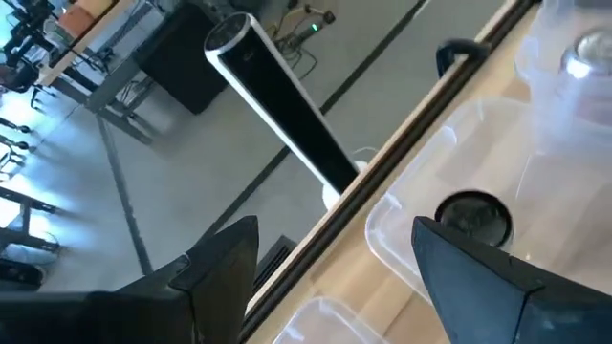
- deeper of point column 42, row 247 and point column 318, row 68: point column 42, row 247
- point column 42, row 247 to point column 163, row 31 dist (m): 2.05
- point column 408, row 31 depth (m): 1.90
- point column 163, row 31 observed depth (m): 2.16
